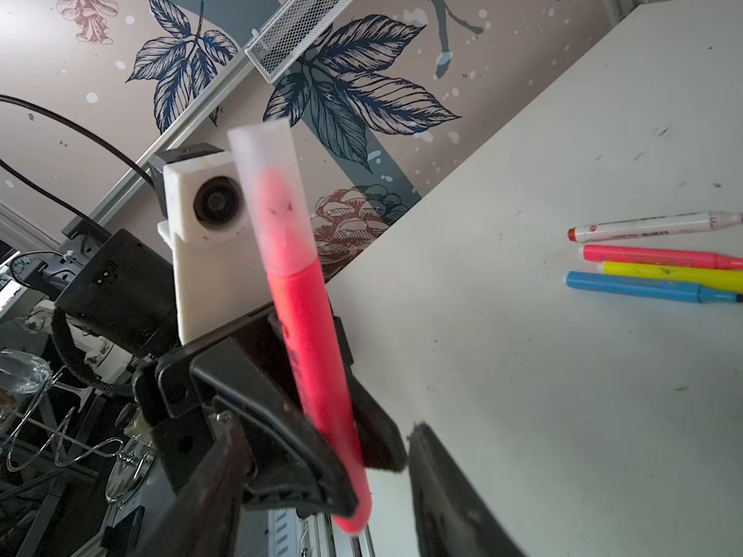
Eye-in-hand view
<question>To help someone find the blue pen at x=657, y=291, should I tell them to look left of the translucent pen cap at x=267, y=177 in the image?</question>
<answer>no</answer>
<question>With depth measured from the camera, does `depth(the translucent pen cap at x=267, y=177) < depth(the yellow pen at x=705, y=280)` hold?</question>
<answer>yes</answer>
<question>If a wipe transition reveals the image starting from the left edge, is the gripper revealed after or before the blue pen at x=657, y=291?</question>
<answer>before</answer>
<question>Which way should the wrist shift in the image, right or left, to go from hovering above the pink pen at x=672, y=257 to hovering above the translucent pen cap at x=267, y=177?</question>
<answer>left</answer>
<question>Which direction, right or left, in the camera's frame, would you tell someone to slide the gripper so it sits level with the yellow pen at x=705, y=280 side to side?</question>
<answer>right</answer>
